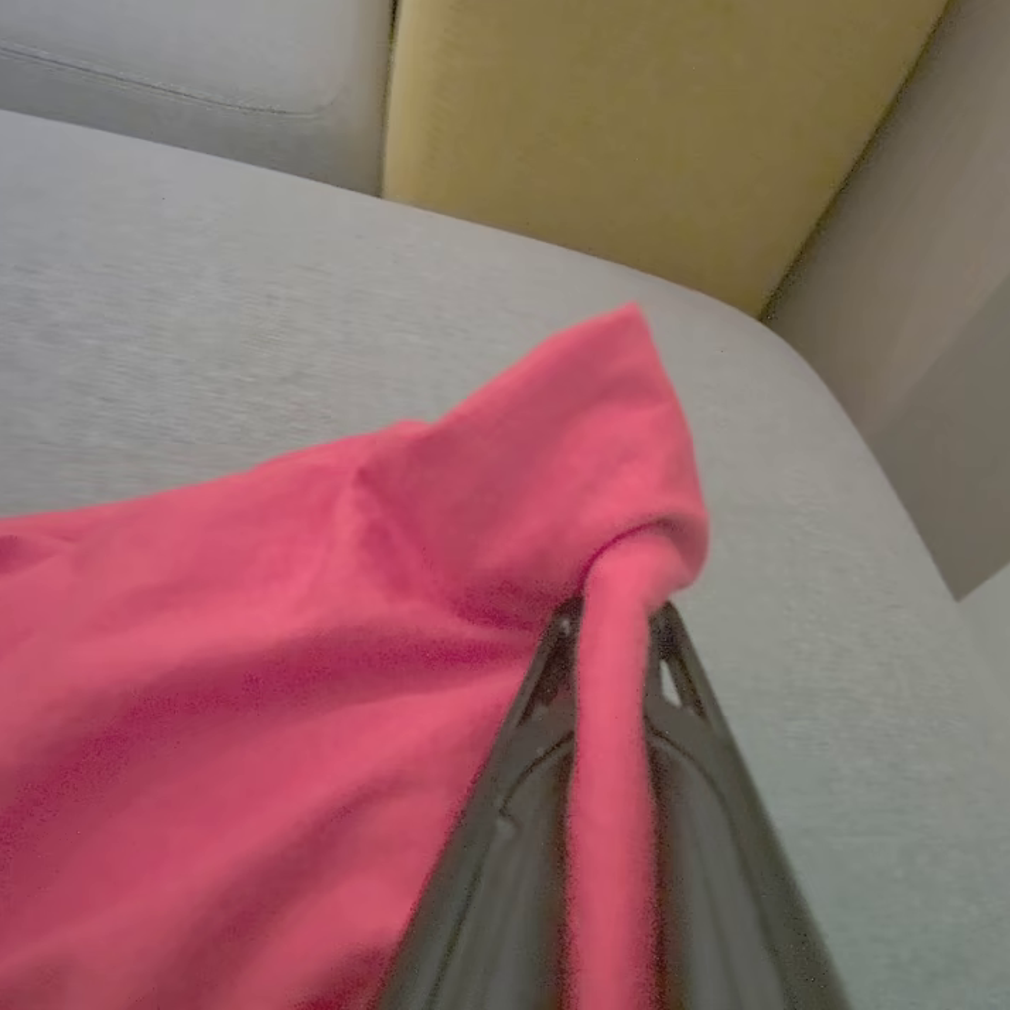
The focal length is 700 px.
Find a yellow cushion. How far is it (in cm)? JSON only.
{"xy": [631, 123], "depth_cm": 42.1}
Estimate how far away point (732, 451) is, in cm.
33.9
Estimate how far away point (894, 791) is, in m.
0.241
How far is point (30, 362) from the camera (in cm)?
20.7
